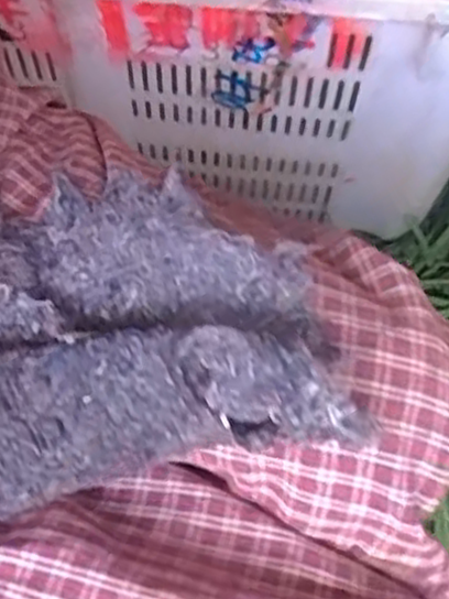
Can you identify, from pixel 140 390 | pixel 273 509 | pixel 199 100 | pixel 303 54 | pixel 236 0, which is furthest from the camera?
pixel 199 100

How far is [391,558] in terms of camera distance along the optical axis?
1.057ft

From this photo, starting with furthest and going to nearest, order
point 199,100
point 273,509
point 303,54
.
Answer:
point 199,100
point 303,54
point 273,509

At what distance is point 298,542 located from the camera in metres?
0.322

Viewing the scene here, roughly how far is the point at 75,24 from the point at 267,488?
0.373m

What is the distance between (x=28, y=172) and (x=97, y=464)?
0.150m

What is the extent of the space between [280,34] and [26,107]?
215 millimetres

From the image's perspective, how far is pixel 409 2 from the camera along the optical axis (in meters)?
0.486

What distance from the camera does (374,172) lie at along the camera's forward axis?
2.296 ft

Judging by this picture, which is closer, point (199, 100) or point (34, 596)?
point (34, 596)

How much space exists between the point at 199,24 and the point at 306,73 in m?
0.087

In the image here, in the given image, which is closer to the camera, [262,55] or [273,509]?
[273,509]

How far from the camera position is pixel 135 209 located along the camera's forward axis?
328 millimetres

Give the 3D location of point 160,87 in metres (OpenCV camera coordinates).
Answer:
(-0.049, -0.161, 0.620)

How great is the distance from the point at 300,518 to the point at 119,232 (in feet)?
0.425

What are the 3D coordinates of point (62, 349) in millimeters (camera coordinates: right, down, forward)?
(-59, 18, 298)

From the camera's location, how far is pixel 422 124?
0.632 meters

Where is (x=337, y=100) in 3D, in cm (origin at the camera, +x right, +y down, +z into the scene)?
(8.3, -14.7, 61.1)

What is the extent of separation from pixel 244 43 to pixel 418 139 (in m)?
0.171

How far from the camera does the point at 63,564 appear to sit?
29.7 centimetres

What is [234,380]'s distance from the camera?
11.01 inches

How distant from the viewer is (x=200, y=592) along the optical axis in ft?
0.968
